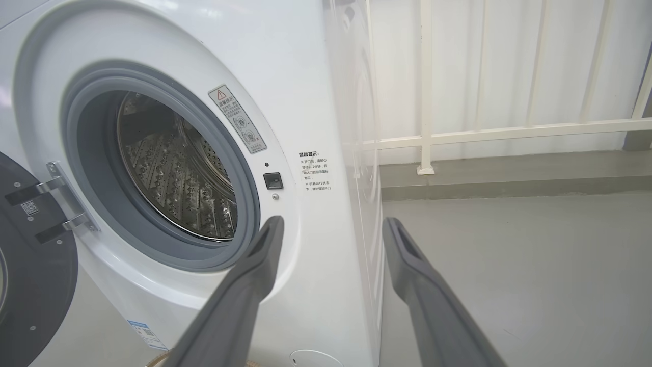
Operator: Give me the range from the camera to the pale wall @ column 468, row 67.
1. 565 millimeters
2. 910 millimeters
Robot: 2
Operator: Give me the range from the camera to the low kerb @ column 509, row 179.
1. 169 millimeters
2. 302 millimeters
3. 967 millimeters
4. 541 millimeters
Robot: 3
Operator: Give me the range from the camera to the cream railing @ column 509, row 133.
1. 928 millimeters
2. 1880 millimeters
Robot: 1
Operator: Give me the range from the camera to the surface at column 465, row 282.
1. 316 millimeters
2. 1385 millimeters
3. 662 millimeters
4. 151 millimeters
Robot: 3
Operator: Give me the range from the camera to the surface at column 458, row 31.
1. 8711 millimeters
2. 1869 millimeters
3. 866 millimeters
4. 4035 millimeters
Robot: 3
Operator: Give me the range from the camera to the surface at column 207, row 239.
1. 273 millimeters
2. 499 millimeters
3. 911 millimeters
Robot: 2
